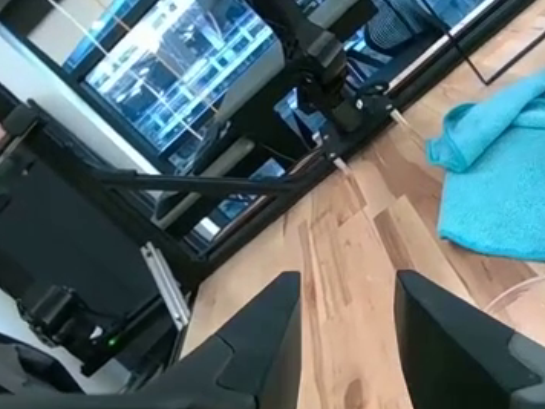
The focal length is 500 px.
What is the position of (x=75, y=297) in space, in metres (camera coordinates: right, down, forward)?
(-0.327, 0.156, 0.845)

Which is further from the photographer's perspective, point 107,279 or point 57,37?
point 57,37

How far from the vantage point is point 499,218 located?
0.38 metres

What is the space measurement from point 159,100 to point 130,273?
47.89 inches

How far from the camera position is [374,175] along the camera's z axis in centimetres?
64.2

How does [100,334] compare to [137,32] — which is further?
[137,32]

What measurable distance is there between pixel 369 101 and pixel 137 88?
2.75 meters

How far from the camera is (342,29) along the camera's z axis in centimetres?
103.1

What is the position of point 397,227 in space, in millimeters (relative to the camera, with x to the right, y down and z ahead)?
(128, 24, 499)

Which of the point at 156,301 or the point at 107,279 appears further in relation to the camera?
the point at 107,279

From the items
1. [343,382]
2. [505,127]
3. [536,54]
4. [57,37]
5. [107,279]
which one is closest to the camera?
[343,382]

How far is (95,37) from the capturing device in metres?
3.00

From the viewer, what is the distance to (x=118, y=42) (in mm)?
3113

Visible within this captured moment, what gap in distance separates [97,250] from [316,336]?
2335mm

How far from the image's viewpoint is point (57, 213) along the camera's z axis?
100.23 inches

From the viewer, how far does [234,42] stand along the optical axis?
10.384ft

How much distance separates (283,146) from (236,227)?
11.46 inches

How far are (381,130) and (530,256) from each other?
43.3 centimetres

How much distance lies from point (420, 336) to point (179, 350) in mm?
653

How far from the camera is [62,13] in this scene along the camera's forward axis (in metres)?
2.92

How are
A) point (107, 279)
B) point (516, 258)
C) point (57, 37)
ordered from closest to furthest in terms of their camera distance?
point (516, 258) < point (107, 279) < point (57, 37)

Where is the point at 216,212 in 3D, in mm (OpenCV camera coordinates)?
(-110, 16, 1005)

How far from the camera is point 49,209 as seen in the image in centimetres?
253.8
